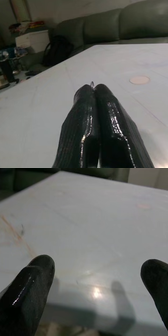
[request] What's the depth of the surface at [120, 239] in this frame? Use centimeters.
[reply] About 27.1 cm.
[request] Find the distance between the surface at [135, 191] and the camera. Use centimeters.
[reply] About 73.1 cm.
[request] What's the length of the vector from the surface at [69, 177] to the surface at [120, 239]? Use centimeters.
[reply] About 66.7 cm.
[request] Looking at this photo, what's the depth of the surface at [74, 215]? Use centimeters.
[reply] About 34.1 cm.
